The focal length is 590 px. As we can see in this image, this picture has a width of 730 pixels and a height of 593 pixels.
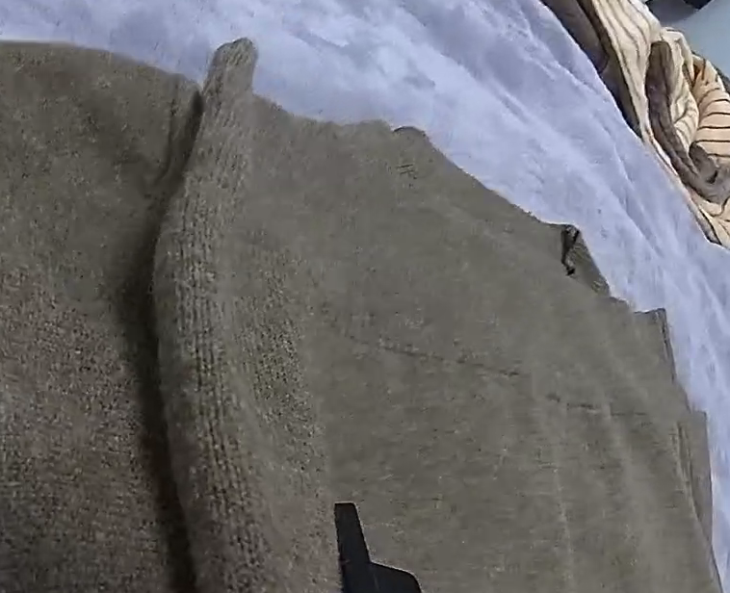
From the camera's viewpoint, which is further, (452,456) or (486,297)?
(486,297)

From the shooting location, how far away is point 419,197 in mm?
237

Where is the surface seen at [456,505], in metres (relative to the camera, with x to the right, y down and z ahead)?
(0.029, 0.062, 0.170)

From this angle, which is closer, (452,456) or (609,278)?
(452,456)

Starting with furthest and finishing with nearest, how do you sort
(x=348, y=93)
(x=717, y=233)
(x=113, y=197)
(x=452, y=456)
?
(x=717, y=233) → (x=348, y=93) → (x=452, y=456) → (x=113, y=197)

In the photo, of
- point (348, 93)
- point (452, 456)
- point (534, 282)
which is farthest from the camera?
point (534, 282)

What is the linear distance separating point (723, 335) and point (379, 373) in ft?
1.530

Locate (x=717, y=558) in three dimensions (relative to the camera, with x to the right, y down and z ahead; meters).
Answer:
(0.274, 0.182, 0.360)

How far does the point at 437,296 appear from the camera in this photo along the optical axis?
0.703 ft

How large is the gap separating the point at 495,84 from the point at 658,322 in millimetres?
185

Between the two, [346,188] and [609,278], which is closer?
[346,188]

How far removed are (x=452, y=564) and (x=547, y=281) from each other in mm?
162

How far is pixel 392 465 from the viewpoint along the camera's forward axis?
163 mm

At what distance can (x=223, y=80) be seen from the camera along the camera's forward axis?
0.173m

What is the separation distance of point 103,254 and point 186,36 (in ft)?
0.337

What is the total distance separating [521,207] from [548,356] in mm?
91

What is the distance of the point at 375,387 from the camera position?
17.3 centimetres

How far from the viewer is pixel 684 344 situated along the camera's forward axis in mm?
414

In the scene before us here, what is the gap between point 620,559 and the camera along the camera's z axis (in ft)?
0.736

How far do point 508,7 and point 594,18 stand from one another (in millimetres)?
157

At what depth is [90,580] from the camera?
65 mm

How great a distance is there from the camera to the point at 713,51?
1.525m

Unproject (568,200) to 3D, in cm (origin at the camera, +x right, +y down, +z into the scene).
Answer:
(12.2, -5.9, 34.0)
